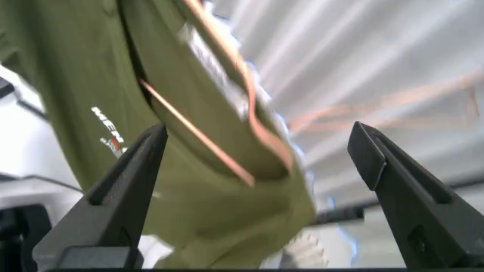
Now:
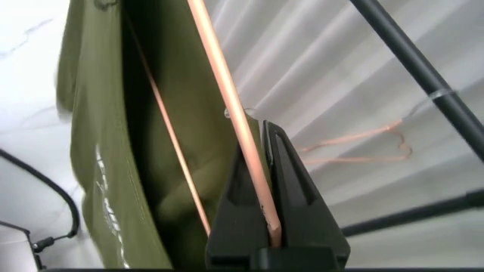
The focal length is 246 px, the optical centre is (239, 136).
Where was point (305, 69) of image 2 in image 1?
[347, 33]
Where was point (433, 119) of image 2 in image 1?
out of view
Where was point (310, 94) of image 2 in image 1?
[352, 60]
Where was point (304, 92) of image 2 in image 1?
[345, 59]
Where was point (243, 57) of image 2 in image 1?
[278, 24]
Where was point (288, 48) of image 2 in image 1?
[328, 11]
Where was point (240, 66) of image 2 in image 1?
[275, 34]
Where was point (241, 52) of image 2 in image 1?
[276, 18]
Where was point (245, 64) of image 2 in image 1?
[280, 31]
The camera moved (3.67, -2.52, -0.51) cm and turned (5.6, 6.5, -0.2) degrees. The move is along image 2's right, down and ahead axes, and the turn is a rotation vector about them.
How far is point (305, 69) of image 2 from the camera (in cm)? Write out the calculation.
Same point in image 1: (347, 33)
Lens distortion: small
Without the rotation = (347, 33) rotated by (-5.6, -6.5, 0.2) degrees = (312, 64)
Disparity in x = 312 − 305 = 7 px, too small to triangulate
Depth by eye ≈ 111.3 cm
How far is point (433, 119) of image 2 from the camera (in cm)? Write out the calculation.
Same point in image 1: out of view, so can't triangulate
Depth by eye ≈ 79.1 cm
